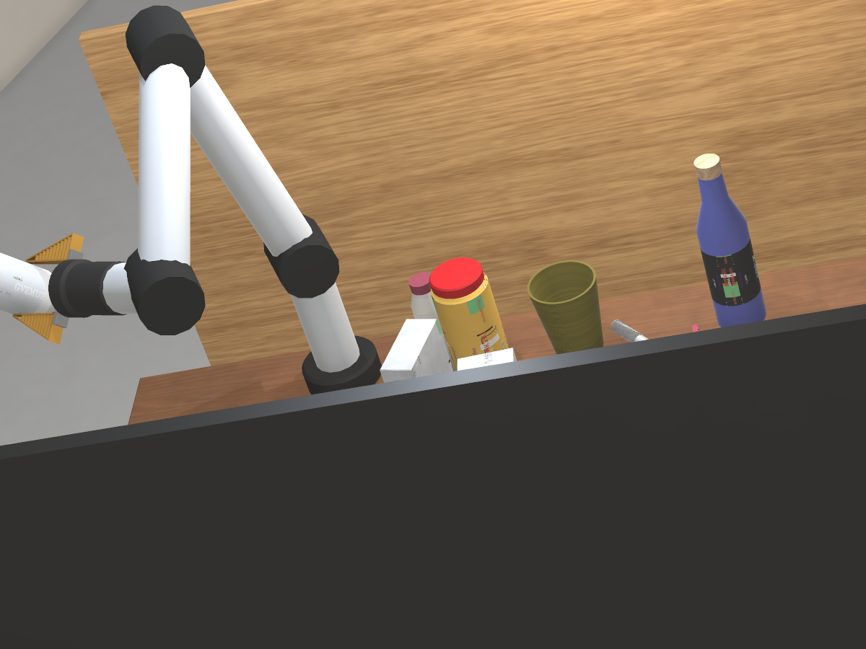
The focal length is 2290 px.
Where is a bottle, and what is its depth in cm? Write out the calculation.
Position in the image: (727, 249)
Endpoints: (699, 245), (748, 234)
Apparent size = √((748 - 699)² + (245 - 234)²) = 50 px
Actual size ≈ 5.9 cm
Depth = focal length · actual size / apparent size = 2290 · 5.9 / 50 = 270.2 cm
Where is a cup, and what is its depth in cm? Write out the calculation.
Position in the image: (568, 305)
Endpoints: (536, 311), (598, 301)
Apparent size = √((598 - 536)² + (311 - 301)²) = 63 px
Actual size ≈ 7.5 cm
Depth = focal length · actual size / apparent size = 2290 · 7.5 / 63 = 272.6 cm
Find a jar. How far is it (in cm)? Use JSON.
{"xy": [466, 308], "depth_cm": 273.2}
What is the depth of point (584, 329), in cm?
275.0
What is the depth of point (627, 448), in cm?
202.1
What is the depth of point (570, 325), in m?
2.740
